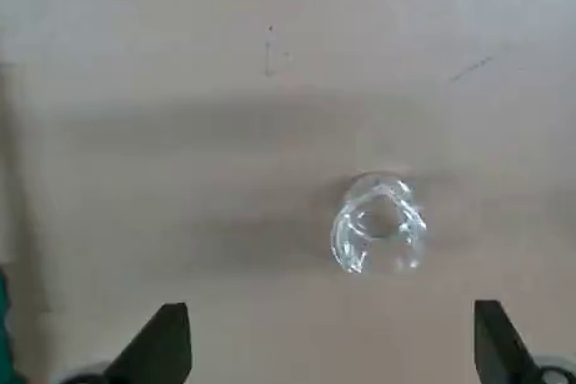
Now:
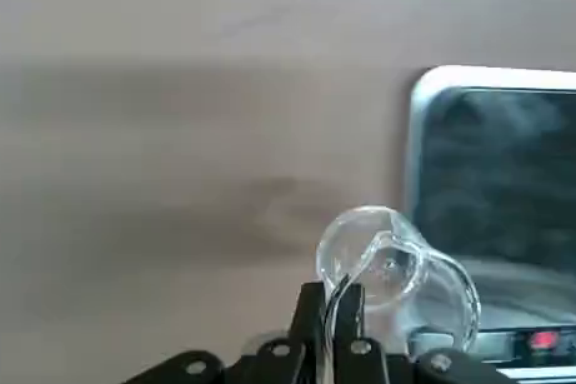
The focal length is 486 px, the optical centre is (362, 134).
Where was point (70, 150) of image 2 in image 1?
[345, 182]
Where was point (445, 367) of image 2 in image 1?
on the gripper
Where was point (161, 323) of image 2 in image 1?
[418, 326]
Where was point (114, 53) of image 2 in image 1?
[378, 99]
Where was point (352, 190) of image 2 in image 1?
out of view
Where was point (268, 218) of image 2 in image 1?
[508, 230]
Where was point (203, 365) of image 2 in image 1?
on the gripper
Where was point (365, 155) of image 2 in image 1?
out of view
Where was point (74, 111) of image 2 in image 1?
[347, 150]
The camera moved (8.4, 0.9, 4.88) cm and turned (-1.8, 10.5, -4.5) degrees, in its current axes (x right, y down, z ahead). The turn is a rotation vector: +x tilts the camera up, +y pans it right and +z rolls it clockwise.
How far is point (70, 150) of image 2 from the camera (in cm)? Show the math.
In image 1: (345, 182)
Lens distortion: small
Without the rotation = (345, 182) rotated by (1.8, -10.5, 4.5) degrees = (251, 163)
Shift in x = 251 − 70 = 181 px
Pixels from centre = 251 − 362 = -111 px
Depth = (focal length × move right − pixels from centre × move ahead) / shift = (486 × 8.4 − (-111) × 4.88) / 181 = (4082.4 − (-541.68)) / 181 = 4624.08 / 181 = 25.5 cm
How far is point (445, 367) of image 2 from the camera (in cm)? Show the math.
In image 1: it moves with the camera, so can't triangulate
Depth by eye ≈ 9.9 cm
